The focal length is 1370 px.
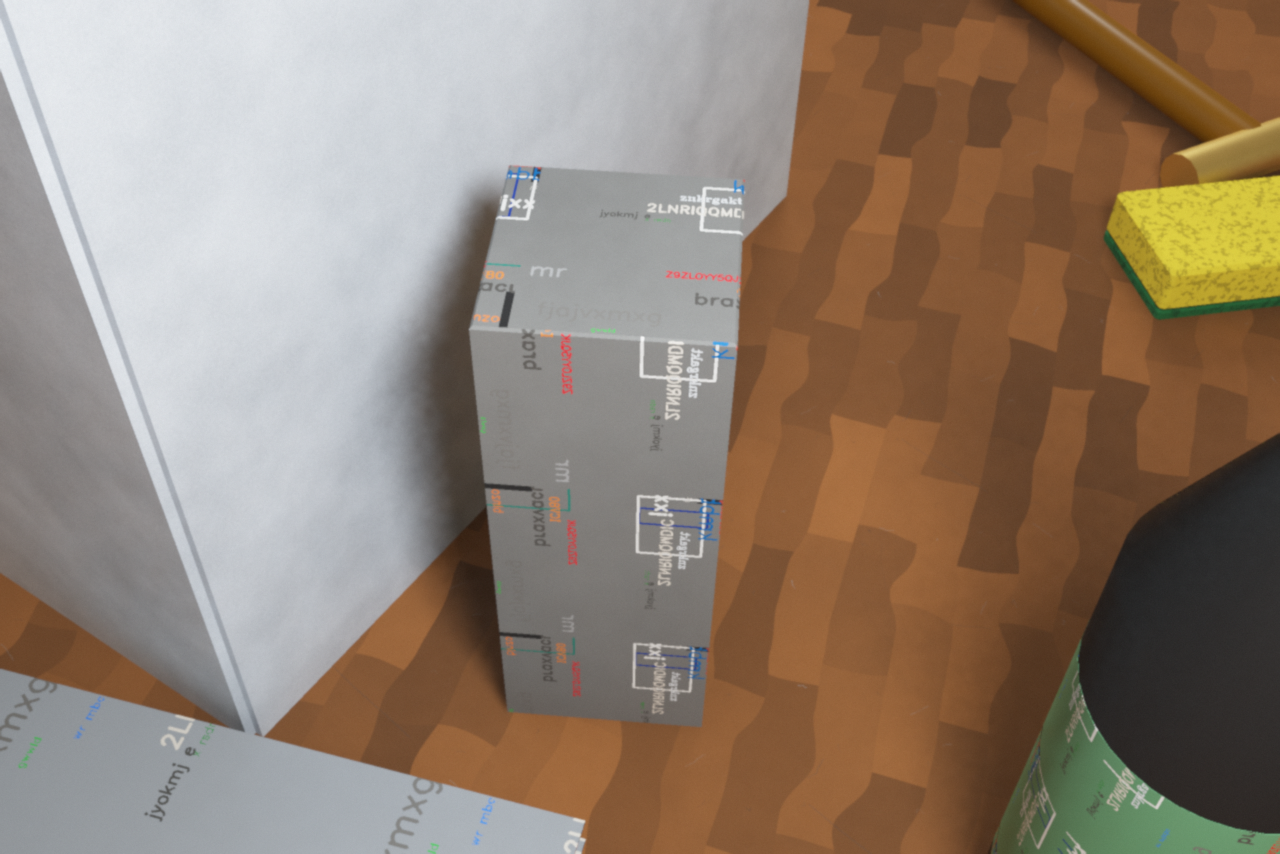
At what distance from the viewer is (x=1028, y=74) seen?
811 millimetres

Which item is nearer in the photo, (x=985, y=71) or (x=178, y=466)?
(x=178, y=466)

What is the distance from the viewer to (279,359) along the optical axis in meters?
0.416

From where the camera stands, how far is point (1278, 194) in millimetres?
685

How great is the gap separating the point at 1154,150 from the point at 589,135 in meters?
0.390

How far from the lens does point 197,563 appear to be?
16.83 inches

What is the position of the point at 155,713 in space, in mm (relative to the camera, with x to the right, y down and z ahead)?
(-173, 102, 491)

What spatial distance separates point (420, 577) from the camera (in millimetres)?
552

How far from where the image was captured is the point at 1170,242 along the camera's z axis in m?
0.658

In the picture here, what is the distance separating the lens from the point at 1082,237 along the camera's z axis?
2.320ft

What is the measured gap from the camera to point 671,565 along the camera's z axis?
43.7 centimetres

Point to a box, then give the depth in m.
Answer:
(607, 433), 0.394 m

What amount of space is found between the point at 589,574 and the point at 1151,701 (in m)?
0.187

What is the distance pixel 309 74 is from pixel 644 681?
236 mm

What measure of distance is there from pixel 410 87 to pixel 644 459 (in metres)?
0.133

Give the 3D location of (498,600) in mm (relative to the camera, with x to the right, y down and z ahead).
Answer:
(-47, 58, 458)

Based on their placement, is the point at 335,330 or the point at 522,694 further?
the point at 522,694
